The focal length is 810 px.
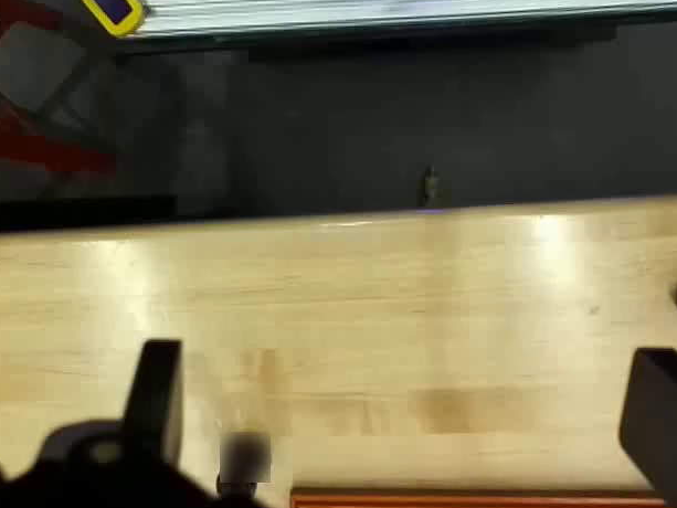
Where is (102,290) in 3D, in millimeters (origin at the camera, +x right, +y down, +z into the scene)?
(-142, 22, 473)

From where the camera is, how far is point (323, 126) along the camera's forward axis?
1596mm

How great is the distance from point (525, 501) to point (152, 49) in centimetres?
38.8

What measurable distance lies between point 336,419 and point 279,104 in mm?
1200

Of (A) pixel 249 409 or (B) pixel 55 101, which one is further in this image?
(B) pixel 55 101

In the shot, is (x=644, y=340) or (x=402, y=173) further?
(x=402, y=173)

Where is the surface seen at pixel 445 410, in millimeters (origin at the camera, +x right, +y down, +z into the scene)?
(60, 89, 465)

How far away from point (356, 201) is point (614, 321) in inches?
45.70

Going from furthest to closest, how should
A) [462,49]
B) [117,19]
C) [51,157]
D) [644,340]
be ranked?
[462,49], [51,157], [117,19], [644,340]

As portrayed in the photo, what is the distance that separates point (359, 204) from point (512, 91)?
1.162 ft

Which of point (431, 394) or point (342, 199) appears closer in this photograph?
point (431, 394)

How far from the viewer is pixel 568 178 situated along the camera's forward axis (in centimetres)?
158.2

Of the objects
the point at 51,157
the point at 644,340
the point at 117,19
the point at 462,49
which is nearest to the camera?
the point at 644,340

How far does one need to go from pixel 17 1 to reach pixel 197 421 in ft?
3.398

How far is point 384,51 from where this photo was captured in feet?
5.179

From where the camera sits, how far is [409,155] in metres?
1.592

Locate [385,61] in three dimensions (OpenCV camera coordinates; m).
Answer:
(0.087, -0.367, 1.580)

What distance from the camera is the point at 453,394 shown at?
46.4cm

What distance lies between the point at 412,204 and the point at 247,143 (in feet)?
1.135

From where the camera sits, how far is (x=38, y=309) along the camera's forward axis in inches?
18.78

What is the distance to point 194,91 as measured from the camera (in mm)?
1605

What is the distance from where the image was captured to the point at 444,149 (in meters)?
1.587

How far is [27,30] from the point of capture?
161.0cm
